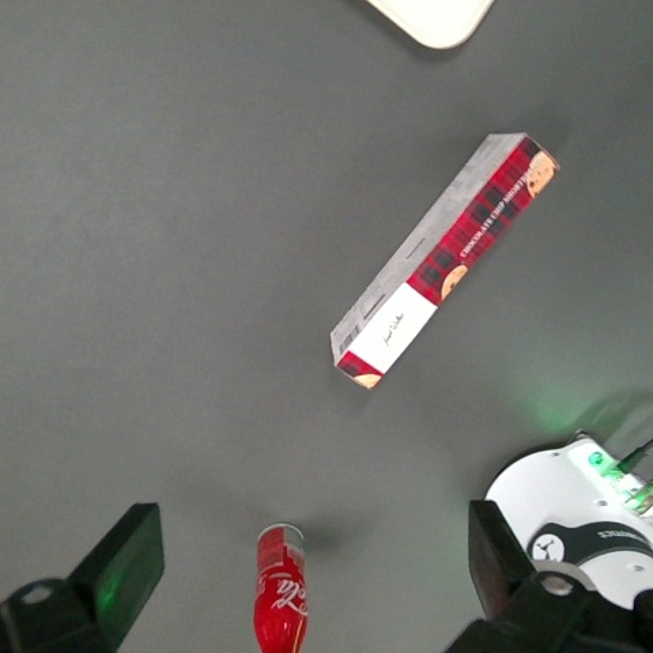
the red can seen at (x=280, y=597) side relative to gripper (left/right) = left
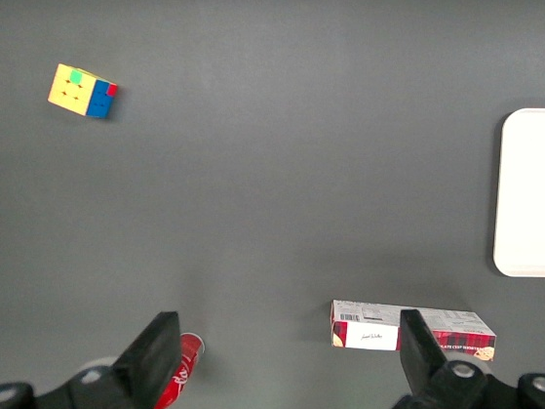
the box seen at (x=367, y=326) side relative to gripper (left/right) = right
